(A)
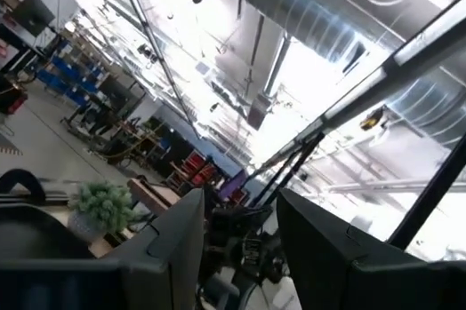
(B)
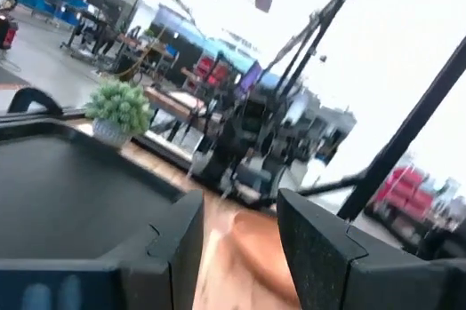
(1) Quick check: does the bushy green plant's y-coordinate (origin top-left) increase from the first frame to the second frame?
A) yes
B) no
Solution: B
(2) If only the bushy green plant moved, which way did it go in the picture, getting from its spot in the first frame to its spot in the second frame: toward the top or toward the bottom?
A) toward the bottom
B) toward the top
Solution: B
